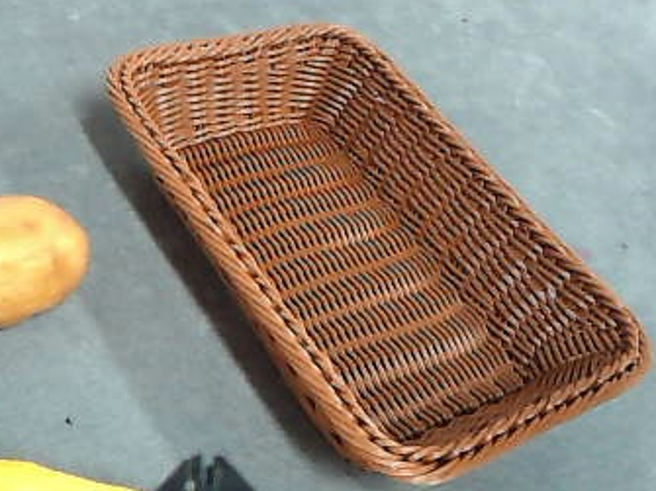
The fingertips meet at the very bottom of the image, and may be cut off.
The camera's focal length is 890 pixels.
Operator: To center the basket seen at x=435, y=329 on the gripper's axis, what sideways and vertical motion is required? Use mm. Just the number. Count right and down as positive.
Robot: [+130, +115]
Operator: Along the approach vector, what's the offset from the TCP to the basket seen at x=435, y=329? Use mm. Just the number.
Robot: 348
